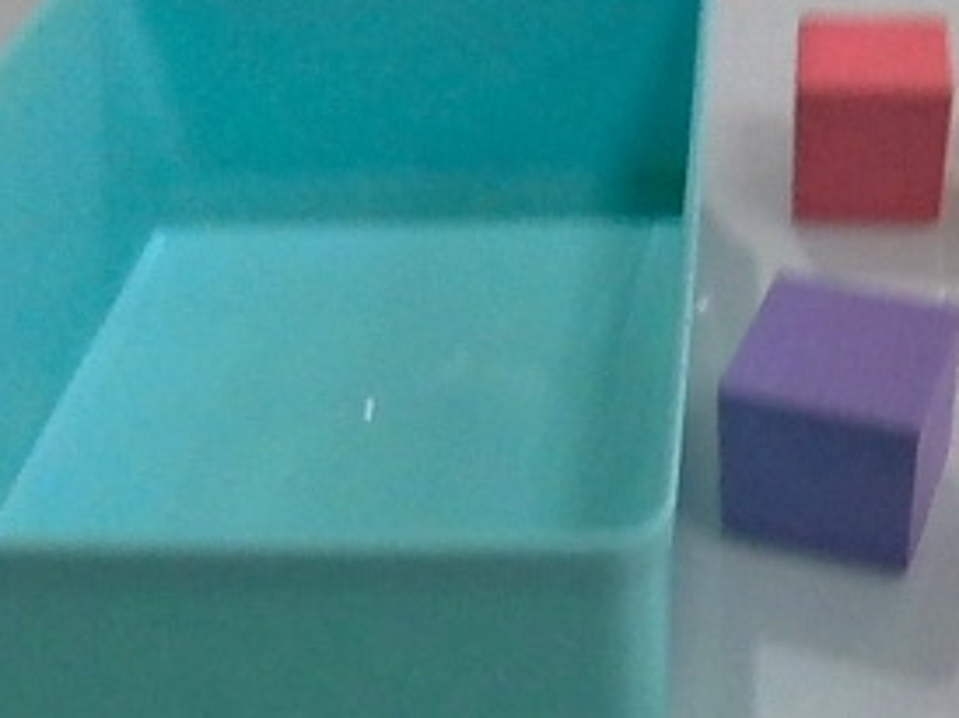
* **width across the pink cube seen at column 876, row 85:** 5.7 cm
* **the pink cube seen at column 876, row 85 distance to camera:** 51.2 cm
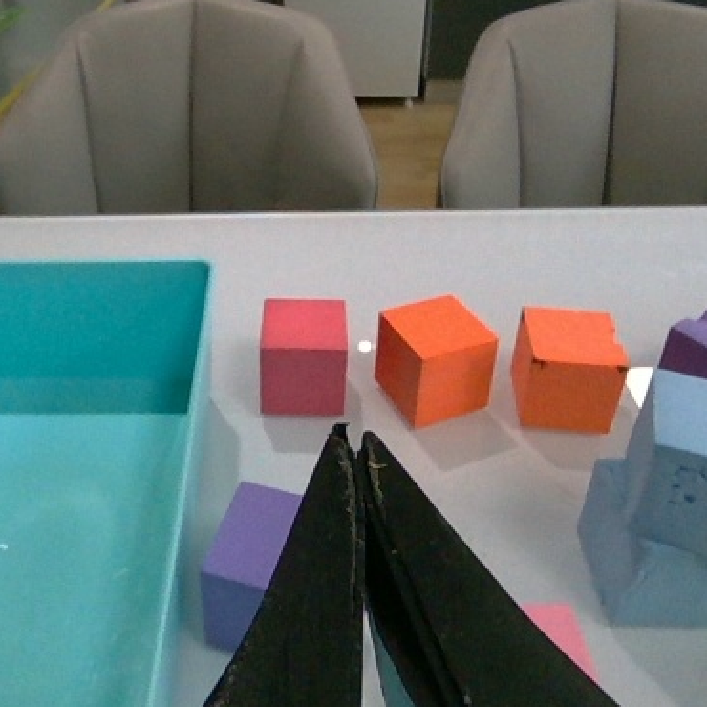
* **width across the block seen at column 436, row 358:** 9.0 cm
* **the pink cube seen at column 304, row 335 distance to camera:** 51.1 cm
